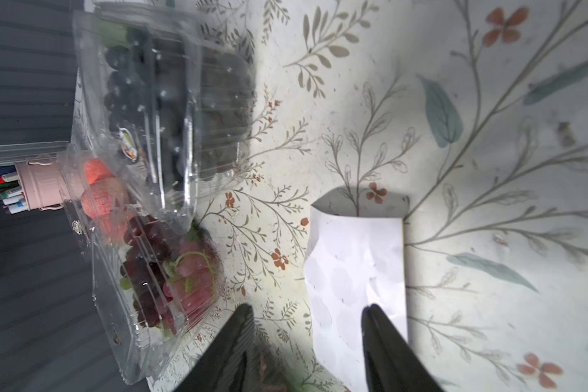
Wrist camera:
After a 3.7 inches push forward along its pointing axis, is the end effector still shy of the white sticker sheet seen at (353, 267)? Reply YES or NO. NO
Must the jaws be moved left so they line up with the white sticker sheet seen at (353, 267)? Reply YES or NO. NO
